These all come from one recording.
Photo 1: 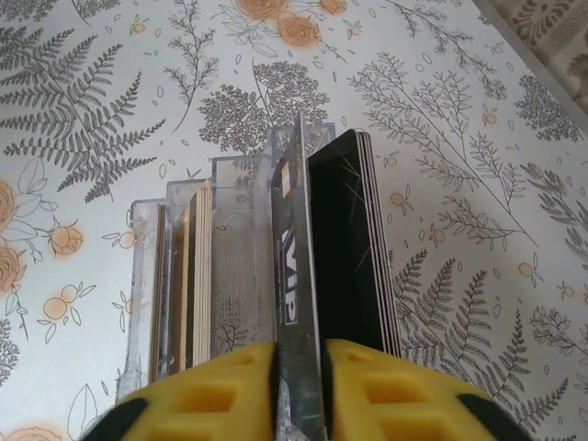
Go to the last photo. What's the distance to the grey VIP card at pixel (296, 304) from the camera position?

About 3.7in.

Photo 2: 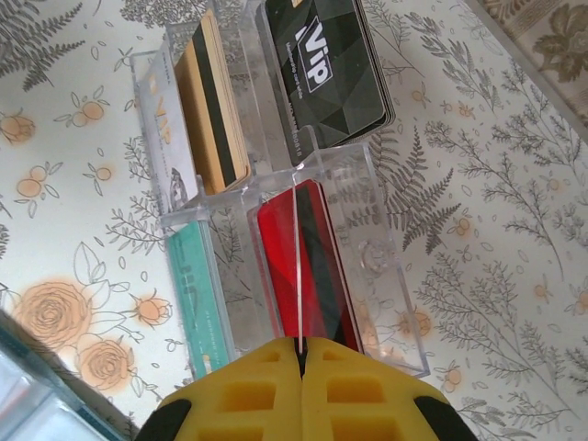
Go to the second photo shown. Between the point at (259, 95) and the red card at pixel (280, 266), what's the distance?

~5.6in

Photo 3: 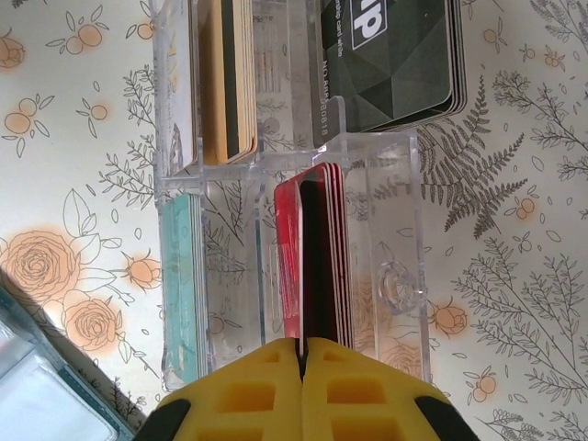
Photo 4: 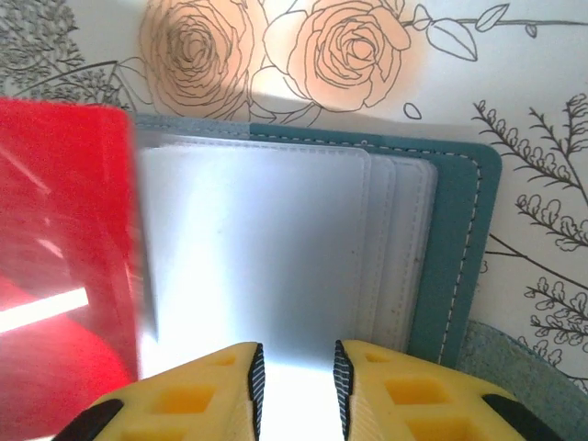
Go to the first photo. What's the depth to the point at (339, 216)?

Looks like 4.2in.

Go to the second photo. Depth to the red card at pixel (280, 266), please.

About 6.5in from the camera.

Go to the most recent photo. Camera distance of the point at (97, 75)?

Close to 4.3in.

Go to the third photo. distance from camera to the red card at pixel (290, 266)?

Its depth is about 3.7in.

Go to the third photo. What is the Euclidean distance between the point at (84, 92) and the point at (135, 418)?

I get 7.0in.

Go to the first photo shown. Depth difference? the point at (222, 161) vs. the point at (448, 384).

The gap is 6.5in.

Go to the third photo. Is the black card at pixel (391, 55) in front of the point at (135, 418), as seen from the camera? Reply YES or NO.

YES

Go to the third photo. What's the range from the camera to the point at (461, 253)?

8.3in or so.

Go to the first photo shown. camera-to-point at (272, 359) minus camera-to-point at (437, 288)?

Depth difference is -5.2in.

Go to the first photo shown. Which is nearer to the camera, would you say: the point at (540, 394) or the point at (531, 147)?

Going with the point at (540, 394).

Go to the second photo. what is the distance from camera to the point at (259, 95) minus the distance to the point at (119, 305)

Just about 1.6in.

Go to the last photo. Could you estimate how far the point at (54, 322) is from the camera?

Around 3.3in.

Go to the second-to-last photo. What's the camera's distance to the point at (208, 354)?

About 5.7in.

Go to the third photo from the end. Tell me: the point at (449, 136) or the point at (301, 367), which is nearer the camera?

The closer one is the point at (301, 367).

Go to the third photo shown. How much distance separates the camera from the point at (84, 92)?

I'd estimate 7.6in.

